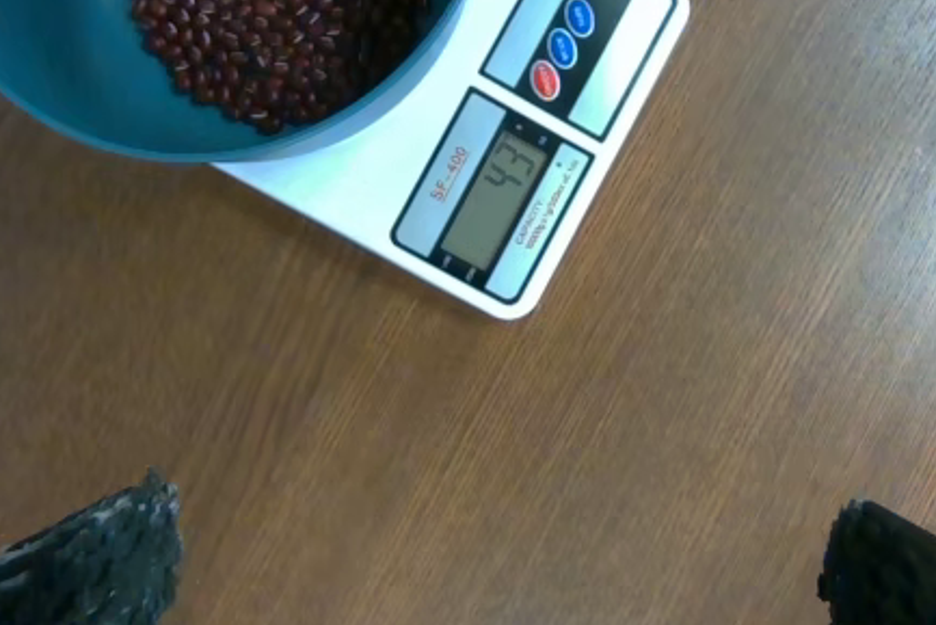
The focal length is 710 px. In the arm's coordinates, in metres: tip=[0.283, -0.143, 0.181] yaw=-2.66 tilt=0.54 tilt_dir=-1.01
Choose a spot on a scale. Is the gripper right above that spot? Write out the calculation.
Scale: pixel (457, 184)
Going straight down, the gripper lands at: (535, 407)
Error right in the image ≈ -0.030 m
Error up in the image ≈ 0.087 m
Image right, in the arm's axes = (cos(yaw), sin(yaw)) = (cos(-2.66), sin(-2.66)) = (-0.886, -0.463)
Image up, in the arm's axes = (-sin(yaw), cos(yaw)) = (0.463, -0.886)
Move = error right × image right + error up × image up = -0.030 × (-0.886, -0.463) + 0.087 × (0.463, -0.886) = (0.067, -0.063) m
New position = tip + move = (0.283, -0.143) + (0.067, -0.063) = (0.350, -0.206) m
Distance to move = √(0.067² + (-0.063)²) = 0.092 m
Lined up (within 0.02 m)? 0.092 ≥ 0.02, so no
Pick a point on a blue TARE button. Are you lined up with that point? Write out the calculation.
Blue TARE button: pixel (578, 9)
Going straight down, the gripper lands at: (535, 407)
Error right in the image ≈ 0.017 m
Error up in the image ≈ 0.157 m
Image right, in the arm's axes = (cos(yaw), sin(yaw)) = (cos(-2.66), sin(-2.66)) = (-0.886, -0.463)
Image up, in the arm's axes = (-sin(yaw), cos(yaw)) = (0.463, -0.886)
Move = error right × image right + error up × image up = 0.017 × (-0.886, -0.463) + 0.157 × (0.463, -0.886) = (0.058, -0.147) m
New position = tip + move = (0.283, -0.143) + (0.058, -0.147) = (0.341, -0.290) m
Distance to move = √(0.058² + (-0.147)²) = 0.158 m
Lined up (within 0.02 m)? 0.158 ≥ 0.02, so no
